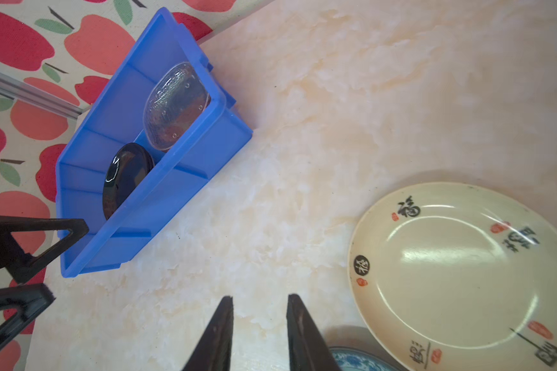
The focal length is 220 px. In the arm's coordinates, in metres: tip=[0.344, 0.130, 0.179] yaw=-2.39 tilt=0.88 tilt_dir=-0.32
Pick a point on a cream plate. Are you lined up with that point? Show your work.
Cream plate: pixel (456, 257)
Going straight down, the gripper lands at: (334, 272)
Gap right in the image ≈ 0.103 m
Gap up in the image ≈ 0.016 m
Image right, in the arm's axes = (cos(yaw), sin(yaw)) = (cos(-2.39), sin(-2.39)) = (-0.731, -0.683)
Image up, in the arm's axes = (-sin(yaw), cos(yaw)) = (0.683, -0.731)
Move = gap right * image right + gap up * image up = 0.103 * (-0.731, -0.683) + 0.016 * (0.683, -0.731) = (-0.064, -0.082) m
Target = tip + move = (0.344, 0.130) + (-0.064, -0.082) = (0.280, 0.048) m
Distance to move = sqrt((-0.064)^2 + (-0.082)^2) = 0.104 m
Lined up (within 0.02 m)? 0.104 >= 0.02, so no
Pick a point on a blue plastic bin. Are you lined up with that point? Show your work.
Blue plastic bin: pixel (218, 134)
Going straight down, the gripper lands at: (334, 272)
Gap right in the image ≈ -0.115 m
Gap up in the image ≈ 0.157 m
Image right, in the arm's axes = (cos(yaw), sin(yaw)) = (cos(-2.39), sin(-2.39)) = (-0.731, -0.683)
Image up, in the arm's axes = (-sin(yaw), cos(yaw)) = (0.683, -0.731)
Move = gap right * image right + gap up * image up = -0.115 * (-0.731, -0.683) + 0.157 * (0.683, -0.731) = (0.191, -0.036) m
Target = tip + move = (0.344, 0.130) + (0.191, -0.036) = (0.535, 0.094) m
Distance to move = sqrt(0.191^2 + (-0.036)^2) = 0.194 m
Lined up (within 0.02 m)? 0.194 >= 0.02, so no
